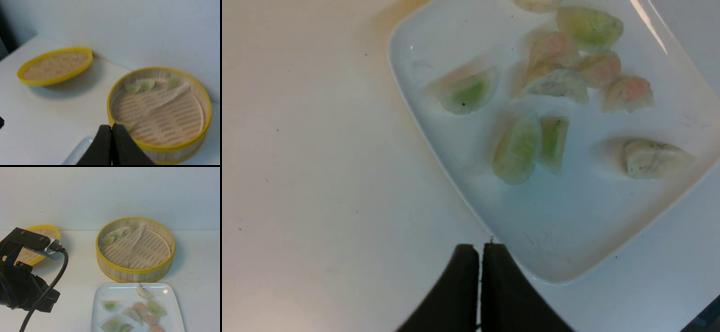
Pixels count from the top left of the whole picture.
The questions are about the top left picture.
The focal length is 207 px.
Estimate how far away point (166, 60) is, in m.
0.608
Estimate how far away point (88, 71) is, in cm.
70.0
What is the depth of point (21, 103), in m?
0.649
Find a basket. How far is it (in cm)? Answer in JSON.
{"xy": [182, 147], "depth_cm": 42.8}
